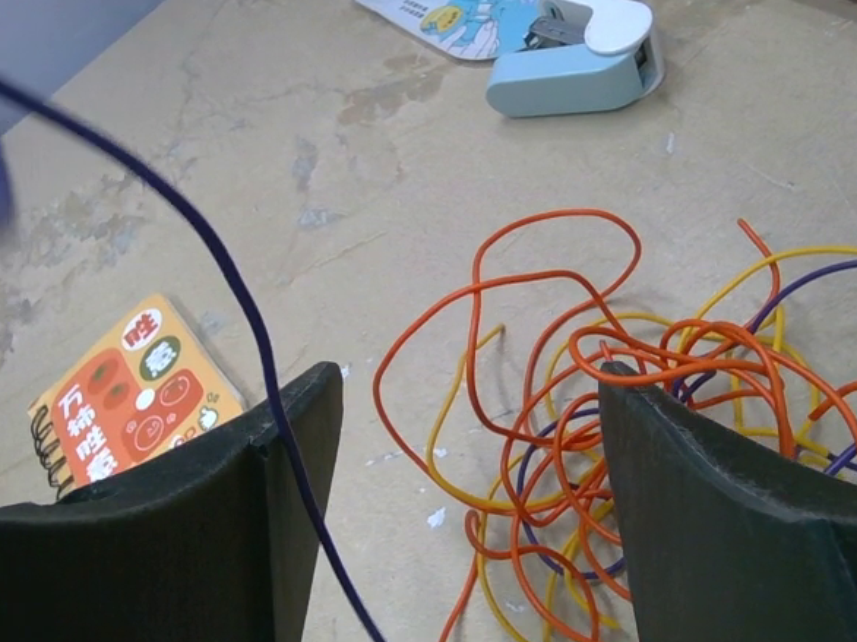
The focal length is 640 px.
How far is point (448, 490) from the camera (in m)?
0.197
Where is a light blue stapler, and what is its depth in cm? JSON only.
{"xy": [585, 68], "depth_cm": 23.7}
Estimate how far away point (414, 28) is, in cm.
33.2
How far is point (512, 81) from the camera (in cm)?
25.2
